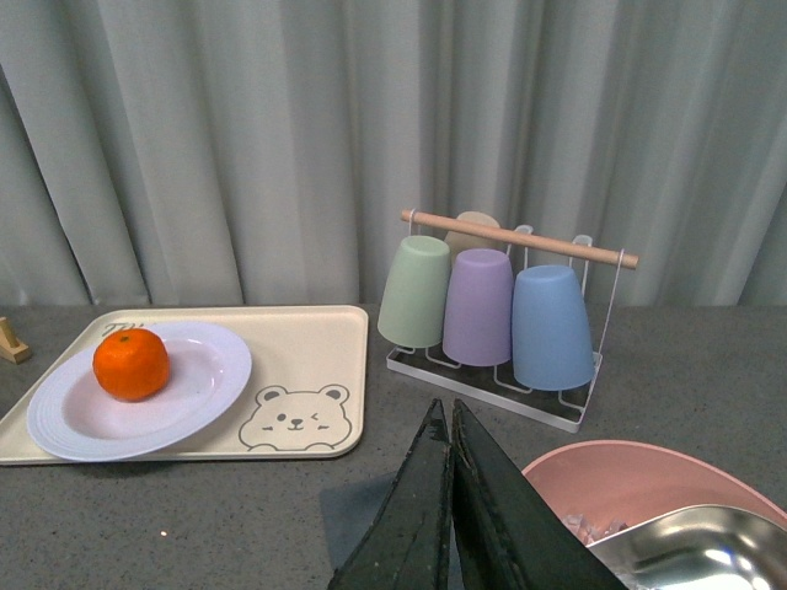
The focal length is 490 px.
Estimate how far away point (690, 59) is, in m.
0.58
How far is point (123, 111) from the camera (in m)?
0.60
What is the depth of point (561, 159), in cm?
65.3
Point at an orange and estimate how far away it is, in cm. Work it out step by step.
Pixel: (132, 359)
Edges: (115, 332), (148, 396)
Span in pixels = sqrt((148 - 115)^2 + (396 - 332)^2) = 72 px
Real span ≈ 8.0 cm
Depth = focal length * real span / span in pixels = 490 * 8.0 / 72 = 54.4 cm
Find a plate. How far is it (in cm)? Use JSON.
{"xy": [78, 423], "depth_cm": 49.7}
